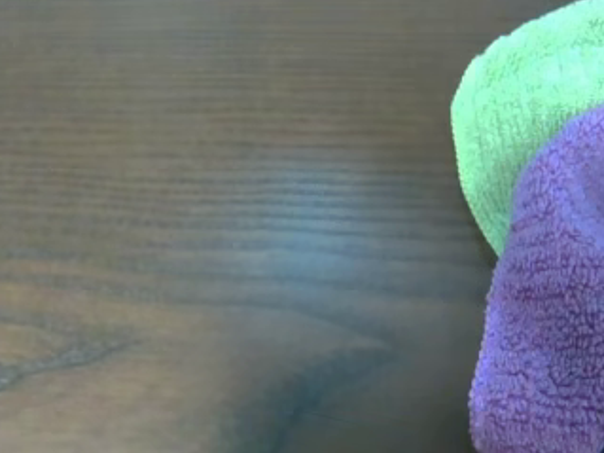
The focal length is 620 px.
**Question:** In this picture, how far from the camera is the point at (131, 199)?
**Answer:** Maybe 21.5 cm.

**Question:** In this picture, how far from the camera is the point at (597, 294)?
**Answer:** Maybe 13.4 cm.

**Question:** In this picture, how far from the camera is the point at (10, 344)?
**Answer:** Maybe 18.9 cm.

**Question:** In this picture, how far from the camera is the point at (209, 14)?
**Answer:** Maybe 26.1 cm.

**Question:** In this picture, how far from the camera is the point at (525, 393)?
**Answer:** Maybe 13.8 cm.

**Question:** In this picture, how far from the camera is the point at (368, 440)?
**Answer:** Maybe 17.4 cm.

